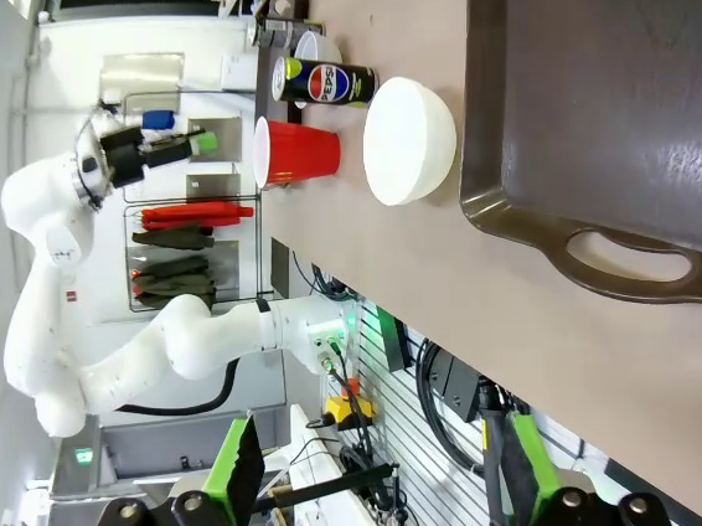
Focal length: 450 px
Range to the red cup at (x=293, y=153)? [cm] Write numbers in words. fifty-six centimetres
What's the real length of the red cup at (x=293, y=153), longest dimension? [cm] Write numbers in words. twelve centimetres
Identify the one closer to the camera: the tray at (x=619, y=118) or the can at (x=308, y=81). the tray
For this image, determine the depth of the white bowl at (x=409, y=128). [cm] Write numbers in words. thirty-five centimetres
